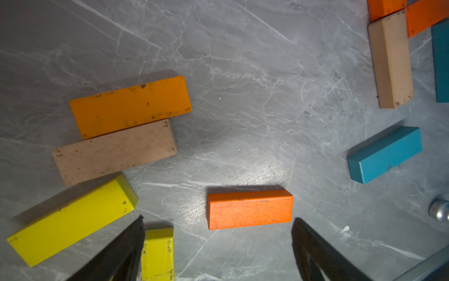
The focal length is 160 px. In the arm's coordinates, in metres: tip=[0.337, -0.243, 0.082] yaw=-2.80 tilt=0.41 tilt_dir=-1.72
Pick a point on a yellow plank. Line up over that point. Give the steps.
Yellow plank: at (158, 253)
Spot straight below the gripper: (207, 184)
Error right in the image ≈ -0.046 m
Error up in the image ≈ -0.053 m
Image right, in the arm's axes = (cos(yaw), sin(yaw)) = (cos(-2.80), sin(-2.80)) = (-0.942, -0.335)
Image up, in the arm's axes = (-sin(yaw), cos(yaw)) = (0.335, -0.942)
Move = error right × image right + error up × image up = -0.046 × (-0.942, -0.335) + (-0.053) × (0.335, -0.942) = (0.026, 0.065) m
New position = tip + move = (0.337, -0.243) + (0.026, 0.065) = (0.363, -0.178) m
Distance to move = √(0.026² + 0.065²) = 0.070 m
Lined up before moving (within 0.02 m)? 0.070 ≥ 0.02, so no
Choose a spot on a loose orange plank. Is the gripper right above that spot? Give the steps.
Loose orange plank: at (250, 209)
Spot straight below the gripper: (207, 184)
Error right in the image ≈ 0.041 m
Error up in the image ≈ -0.022 m
Image right, in the arm's axes = (cos(yaw), sin(yaw)) = (cos(-2.80), sin(-2.80)) = (-0.942, -0.335)
Image up, in the arm's axes = (-sin(yaw), cos(yaw)) = (0.335, -0.942)
Move = error right × image right + error up × image up = 0.041 × (-0.942, -0.335) + (-0.022) × (0.335, -0.942) = (-0.046, 0.007) m
New position = tip + move = (0.337, -0.243) + (-0.046, 0.007) = (0.291, -0.236) m
Distance to move = √((-0.046)² + 0.007²) = 0.047 m
Lined up (within 0.02 m)? 0.047 ≥ 0.02, so no
